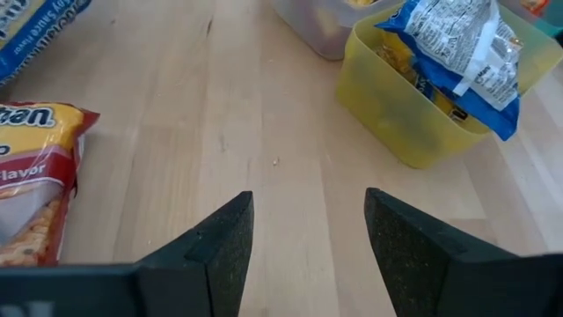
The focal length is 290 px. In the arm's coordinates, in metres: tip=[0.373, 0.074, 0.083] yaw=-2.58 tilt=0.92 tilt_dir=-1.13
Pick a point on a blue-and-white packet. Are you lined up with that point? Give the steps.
Blue-and-white packet: pixel (466, 44)
Where the gripper would land, going straight down: (274, 261)
Offset right in the image ≈ 0.117 m
Offset up in the image ≈ 0.125 m
Image right, in the arm's axes = (cos(yaw), sin(yaw)) = (cos(-2.58), sin(-2.58)) = (-0.846, -0.533)
Image up, in the arm's axes = (-sin(yaw), cos(yaw)) = (0.533, -0.846)
Move = offset right · image right + offset up · image up = 0.117 · (-0.846, -0.533) + 0.125 · (0.533, -0.846) = (-0.032, -0.168) m
Goal = tip + move = (0.373, 0.074) + (-0.032, -0.168) = (0.341, -0.094) m
Length of the move = √((-0.032)² + (-0.168)²) = 0.171 m
Lined up (within 0.02 m)? 0.171 ≥ 0.02, so no
